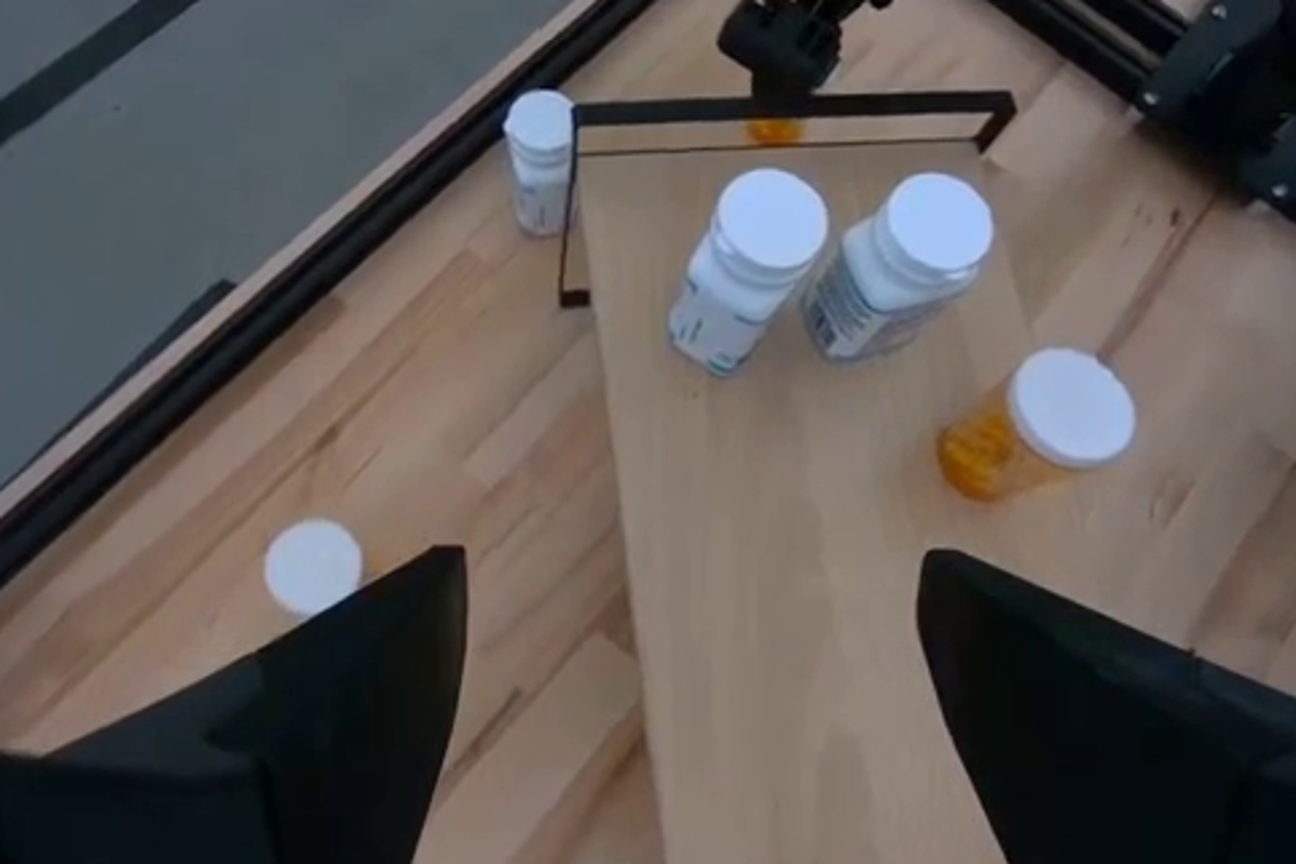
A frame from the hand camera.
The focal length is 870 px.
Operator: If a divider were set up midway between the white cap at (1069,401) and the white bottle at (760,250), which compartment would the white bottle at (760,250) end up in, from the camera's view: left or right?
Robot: left
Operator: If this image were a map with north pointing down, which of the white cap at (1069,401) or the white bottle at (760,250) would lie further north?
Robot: the white cap
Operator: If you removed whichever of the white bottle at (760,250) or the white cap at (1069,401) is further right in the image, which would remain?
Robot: the white bottle
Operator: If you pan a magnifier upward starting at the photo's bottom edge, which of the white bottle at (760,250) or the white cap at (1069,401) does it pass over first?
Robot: the white cap
